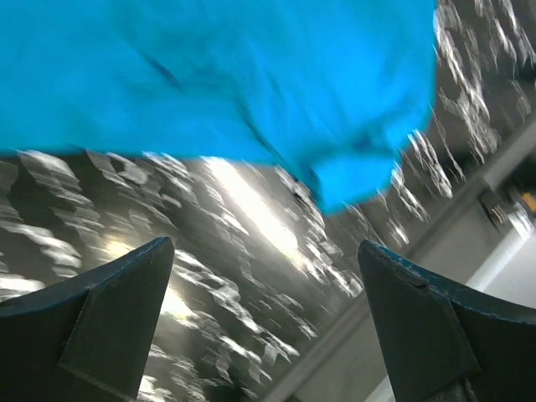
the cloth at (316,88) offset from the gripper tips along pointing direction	11.6 in
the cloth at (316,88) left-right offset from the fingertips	Right by 2.4 in
